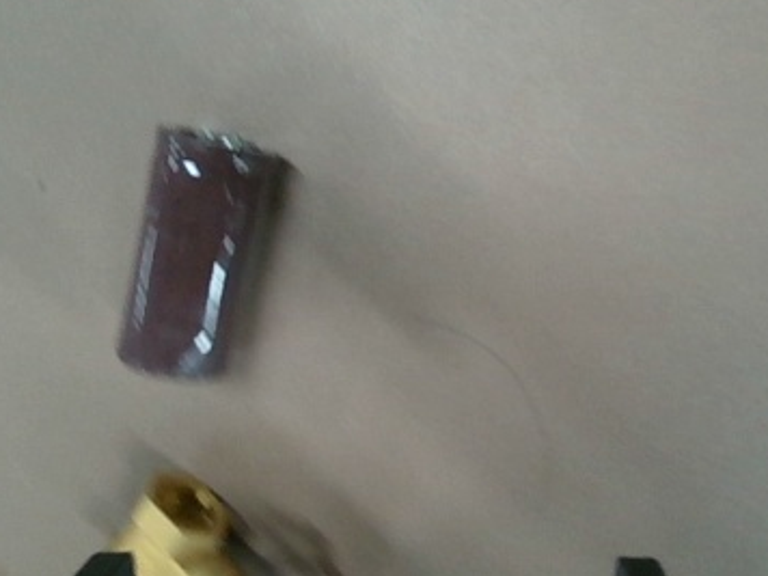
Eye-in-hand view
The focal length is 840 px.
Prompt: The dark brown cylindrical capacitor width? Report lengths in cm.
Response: approximately 3 cm

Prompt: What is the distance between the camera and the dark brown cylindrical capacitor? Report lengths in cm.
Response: approximately 21 cm

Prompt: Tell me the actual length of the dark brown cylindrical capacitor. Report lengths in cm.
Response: approximately 6 cm

